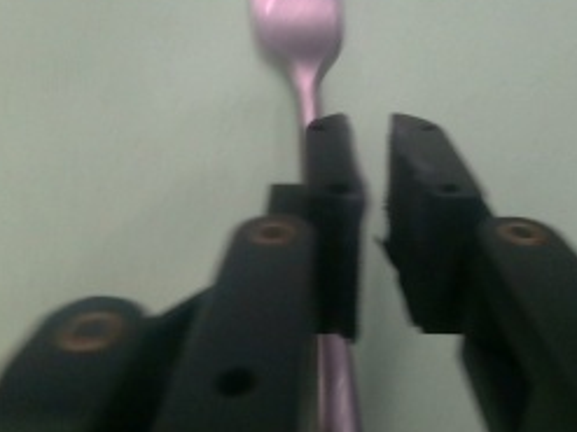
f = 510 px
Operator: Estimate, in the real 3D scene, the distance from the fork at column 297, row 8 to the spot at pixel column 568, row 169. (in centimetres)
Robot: 9 centimetres
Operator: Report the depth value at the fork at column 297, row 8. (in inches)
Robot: 5 inches
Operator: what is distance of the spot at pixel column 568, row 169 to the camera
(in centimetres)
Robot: 14 centimetres
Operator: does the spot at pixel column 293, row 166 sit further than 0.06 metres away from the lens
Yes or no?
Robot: yes
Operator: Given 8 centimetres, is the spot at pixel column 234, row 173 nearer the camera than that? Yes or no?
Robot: no
